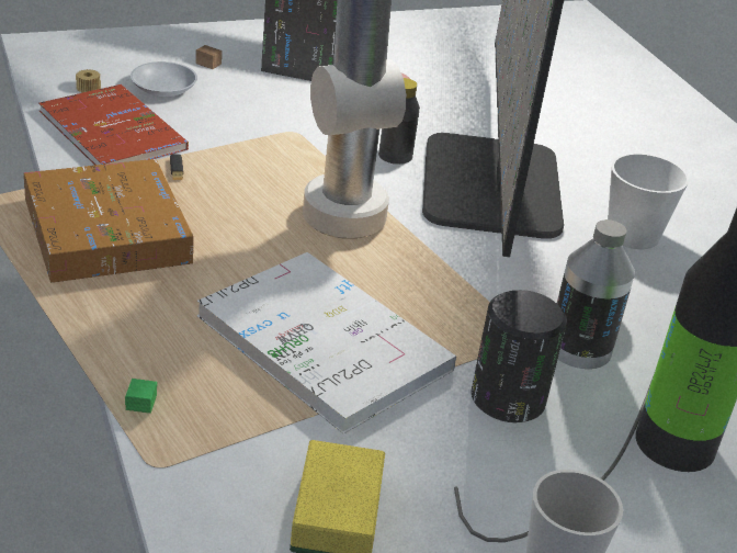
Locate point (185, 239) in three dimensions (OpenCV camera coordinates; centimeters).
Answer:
(-19.7, -4.0, 130.5)

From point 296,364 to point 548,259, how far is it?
1.247 feet

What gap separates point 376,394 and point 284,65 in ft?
2.333

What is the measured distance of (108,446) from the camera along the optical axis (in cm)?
236.0

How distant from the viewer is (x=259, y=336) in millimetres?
1204

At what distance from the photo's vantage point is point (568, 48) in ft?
6.249

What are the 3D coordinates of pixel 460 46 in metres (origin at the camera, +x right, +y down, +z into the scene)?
(0.141, -0.353, 1.871)

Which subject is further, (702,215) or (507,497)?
(702,215)

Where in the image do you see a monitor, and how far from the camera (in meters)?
(474, 159), 1.565 meters

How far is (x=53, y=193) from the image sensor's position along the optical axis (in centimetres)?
134.5

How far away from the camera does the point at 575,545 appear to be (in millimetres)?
925

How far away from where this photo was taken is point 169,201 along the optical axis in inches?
53.42

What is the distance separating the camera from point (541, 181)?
153.7 cm

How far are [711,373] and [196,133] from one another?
76.8cm

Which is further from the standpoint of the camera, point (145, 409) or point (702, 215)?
point (702, 215)

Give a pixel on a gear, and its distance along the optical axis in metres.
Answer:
(88,80), 1.614 metres

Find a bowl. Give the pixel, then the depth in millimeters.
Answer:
(163, 78), 1674 millimeters

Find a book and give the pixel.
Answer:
(326, 340)

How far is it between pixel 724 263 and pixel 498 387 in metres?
0.241

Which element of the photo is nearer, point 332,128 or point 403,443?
point 403,443

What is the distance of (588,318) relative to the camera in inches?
47.85
